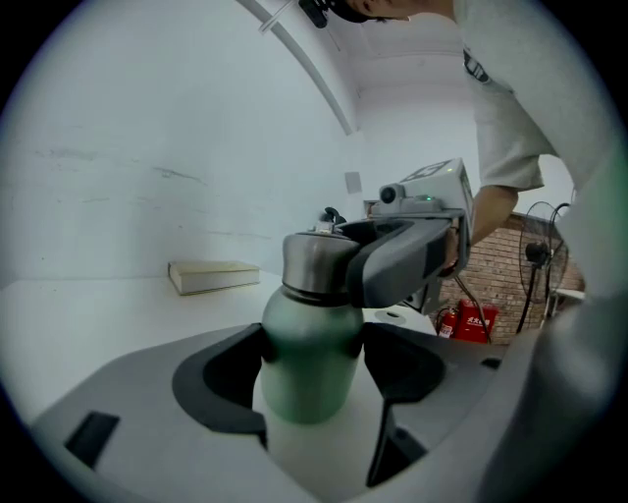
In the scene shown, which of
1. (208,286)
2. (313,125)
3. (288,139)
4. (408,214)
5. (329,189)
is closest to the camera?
(408,214)

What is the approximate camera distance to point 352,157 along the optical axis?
1.43m

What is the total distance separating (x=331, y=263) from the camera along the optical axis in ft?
0.29

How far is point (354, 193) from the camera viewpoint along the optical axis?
1506 mm

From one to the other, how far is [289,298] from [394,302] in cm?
6.4

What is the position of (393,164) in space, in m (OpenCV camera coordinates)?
(0.853, -0.936, 1.338)

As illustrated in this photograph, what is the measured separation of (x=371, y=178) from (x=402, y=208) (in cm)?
160.7

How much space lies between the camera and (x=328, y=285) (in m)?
0.09

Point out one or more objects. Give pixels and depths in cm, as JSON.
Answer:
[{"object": "travel cup", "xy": [305, 343], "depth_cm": 8.0}]

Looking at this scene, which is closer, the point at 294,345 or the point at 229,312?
the point at 294,345

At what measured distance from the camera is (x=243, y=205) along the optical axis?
51.6cm

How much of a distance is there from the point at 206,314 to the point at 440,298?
0.33m

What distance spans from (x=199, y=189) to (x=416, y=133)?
2.06m

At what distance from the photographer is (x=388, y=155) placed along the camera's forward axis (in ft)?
4.46

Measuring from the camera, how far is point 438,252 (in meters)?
0.07

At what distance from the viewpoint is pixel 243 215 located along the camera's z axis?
0.52 meters

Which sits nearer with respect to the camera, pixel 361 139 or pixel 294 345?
pixel 294 345

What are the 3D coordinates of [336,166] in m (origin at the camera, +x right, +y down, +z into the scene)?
(0.196, -0.766, 1.212)
